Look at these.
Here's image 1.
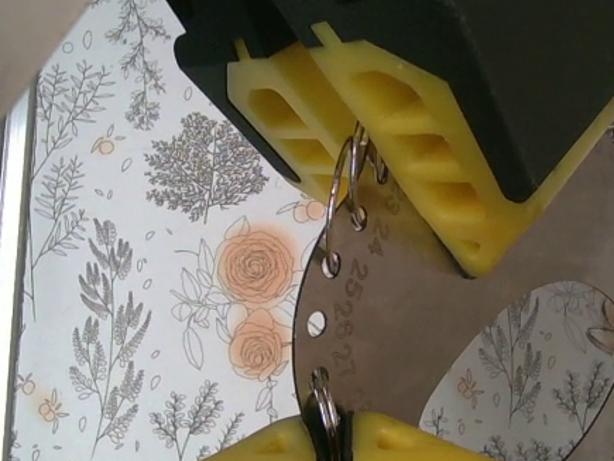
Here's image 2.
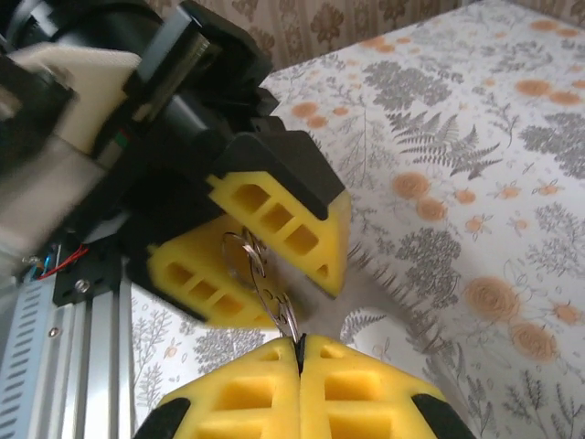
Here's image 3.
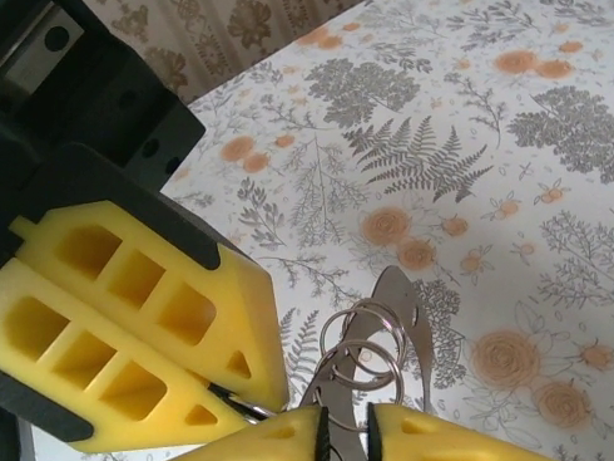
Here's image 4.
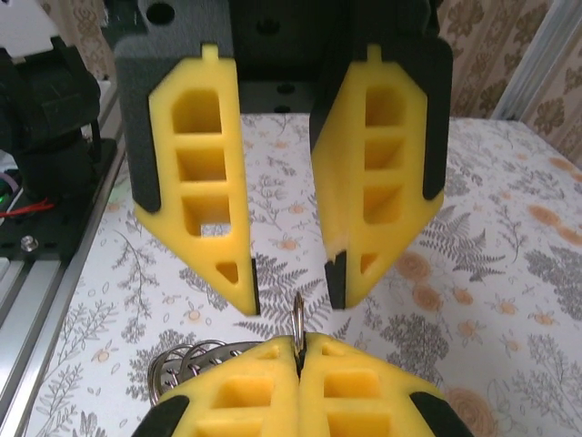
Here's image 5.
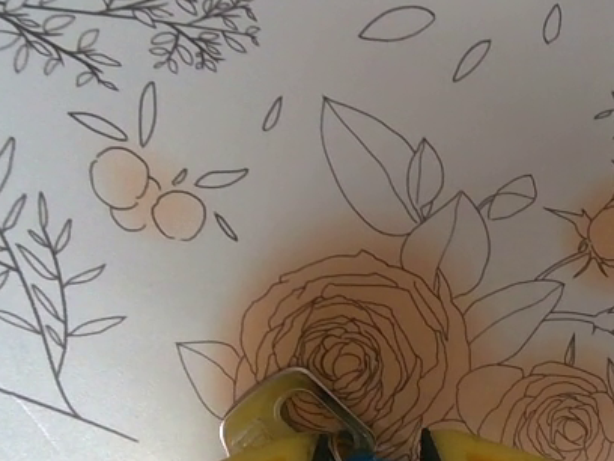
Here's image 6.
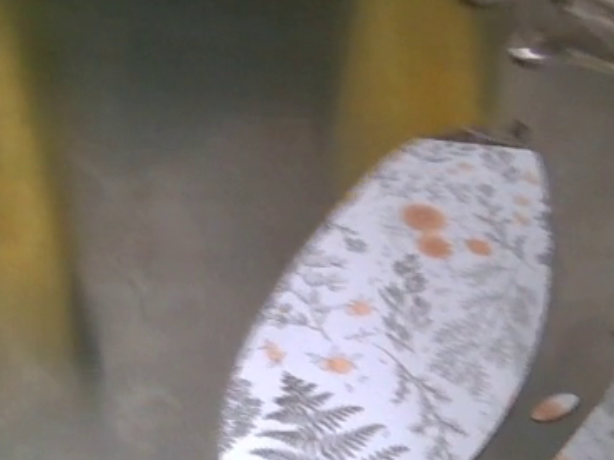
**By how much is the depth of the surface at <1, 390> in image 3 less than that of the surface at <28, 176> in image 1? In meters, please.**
0.186 metres

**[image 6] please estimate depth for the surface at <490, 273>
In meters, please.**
0.522 metres

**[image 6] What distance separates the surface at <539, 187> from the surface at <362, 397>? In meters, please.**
0.334 metres

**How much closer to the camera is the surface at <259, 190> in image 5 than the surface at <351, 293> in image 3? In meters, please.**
0.278 metres

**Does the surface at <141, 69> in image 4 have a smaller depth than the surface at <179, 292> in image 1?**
yes

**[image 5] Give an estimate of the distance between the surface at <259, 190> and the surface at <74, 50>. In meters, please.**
0.034 metres

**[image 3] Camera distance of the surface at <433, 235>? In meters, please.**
0.383 metres

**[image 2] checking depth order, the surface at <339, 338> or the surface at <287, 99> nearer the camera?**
the surface at <339, 338>

